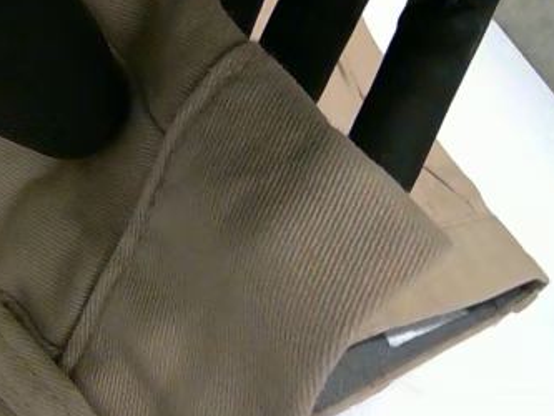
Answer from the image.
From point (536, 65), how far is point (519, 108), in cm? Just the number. 11
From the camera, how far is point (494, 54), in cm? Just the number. 64
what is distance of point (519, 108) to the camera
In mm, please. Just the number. 598
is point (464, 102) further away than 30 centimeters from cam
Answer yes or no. yes
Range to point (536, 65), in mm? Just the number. 685
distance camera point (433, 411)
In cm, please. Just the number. 28
